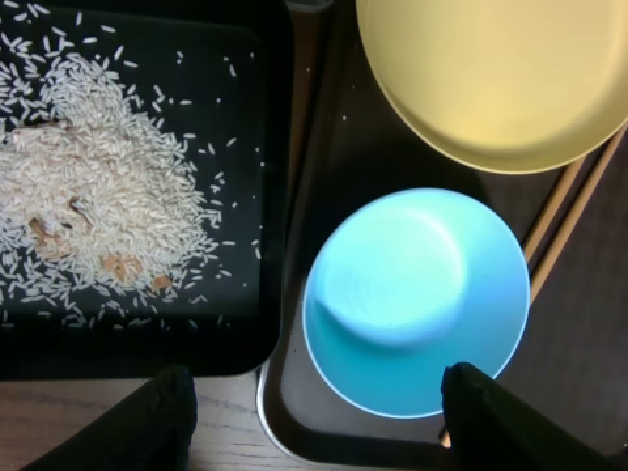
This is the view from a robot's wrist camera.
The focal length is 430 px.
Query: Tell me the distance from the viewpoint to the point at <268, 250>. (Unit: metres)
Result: 0.24 metres
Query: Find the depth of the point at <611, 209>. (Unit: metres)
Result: 0.27 metres
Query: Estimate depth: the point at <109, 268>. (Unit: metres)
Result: 0.23 metres
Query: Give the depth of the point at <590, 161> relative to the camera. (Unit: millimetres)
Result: 264 millimetres
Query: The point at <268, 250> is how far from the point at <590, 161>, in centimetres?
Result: 21 centimetres
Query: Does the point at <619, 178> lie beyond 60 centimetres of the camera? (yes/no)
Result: no
